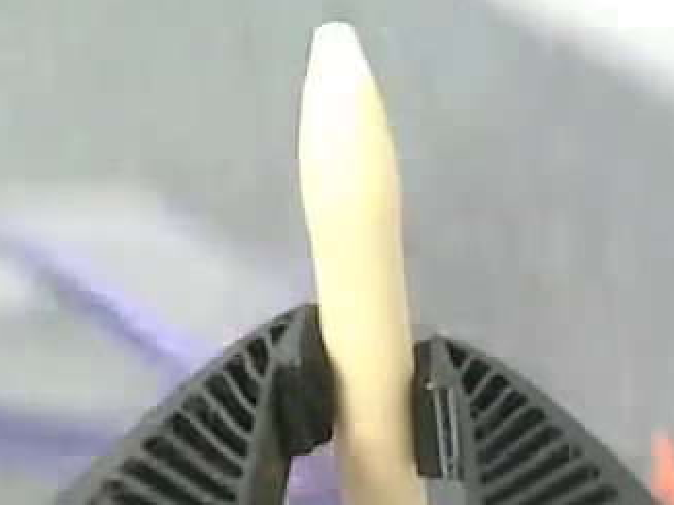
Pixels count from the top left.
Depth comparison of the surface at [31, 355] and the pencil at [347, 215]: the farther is the surface at [31, 355].
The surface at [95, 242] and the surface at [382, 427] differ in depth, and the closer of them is the surface at [382, 427].
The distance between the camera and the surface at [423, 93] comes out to 48.0 centimetres.
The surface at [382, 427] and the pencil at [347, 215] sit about 3.1 centimetres from each other.
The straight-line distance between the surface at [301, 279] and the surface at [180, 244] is 5.7 centimetres.
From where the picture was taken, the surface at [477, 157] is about 45.9 centimetres away.
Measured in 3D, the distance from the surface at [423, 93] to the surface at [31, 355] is 22.4 centimetres.
